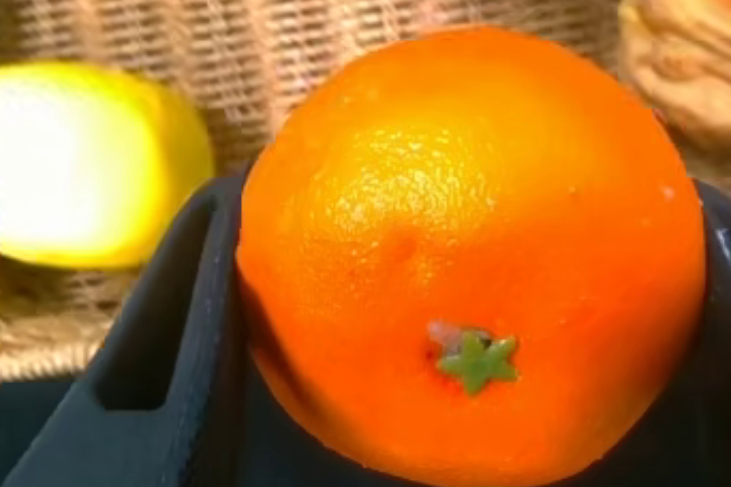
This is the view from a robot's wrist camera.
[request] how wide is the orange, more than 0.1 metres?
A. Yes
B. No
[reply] B
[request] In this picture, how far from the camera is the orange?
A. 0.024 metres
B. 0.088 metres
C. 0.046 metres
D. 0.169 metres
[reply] B
